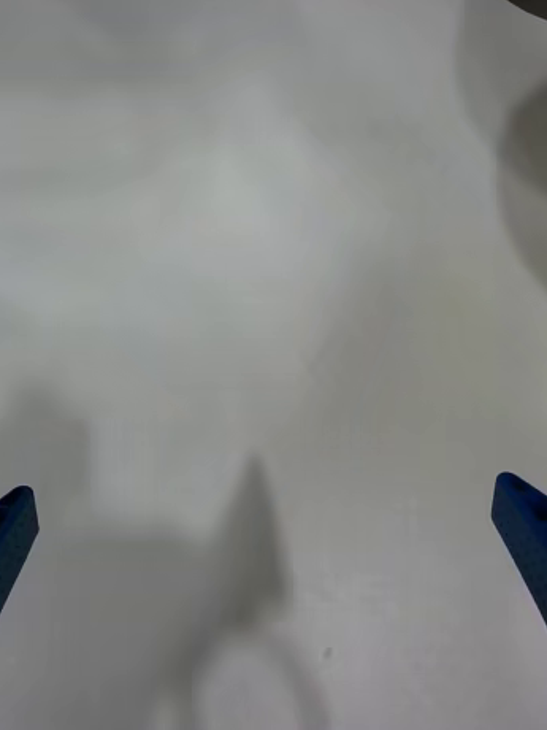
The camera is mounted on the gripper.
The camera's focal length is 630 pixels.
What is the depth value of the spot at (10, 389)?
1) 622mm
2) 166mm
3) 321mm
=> 3)
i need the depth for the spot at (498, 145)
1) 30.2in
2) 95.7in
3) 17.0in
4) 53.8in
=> 3)
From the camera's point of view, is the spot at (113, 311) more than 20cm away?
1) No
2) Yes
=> 2)
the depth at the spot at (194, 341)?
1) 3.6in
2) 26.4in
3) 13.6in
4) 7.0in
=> 3)
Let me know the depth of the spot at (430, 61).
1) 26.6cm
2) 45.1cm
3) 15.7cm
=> 2)
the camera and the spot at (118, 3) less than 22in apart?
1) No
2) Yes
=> 2)
